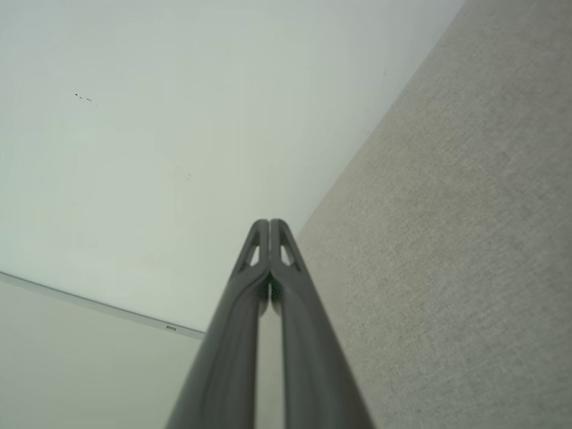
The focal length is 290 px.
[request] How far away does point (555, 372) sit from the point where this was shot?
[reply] 13.8cm
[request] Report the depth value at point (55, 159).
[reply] 67.9cm
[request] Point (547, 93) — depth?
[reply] 18.6cm
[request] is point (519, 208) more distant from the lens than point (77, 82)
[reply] no
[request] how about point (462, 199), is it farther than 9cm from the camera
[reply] yes
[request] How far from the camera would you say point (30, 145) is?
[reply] 66.0cm
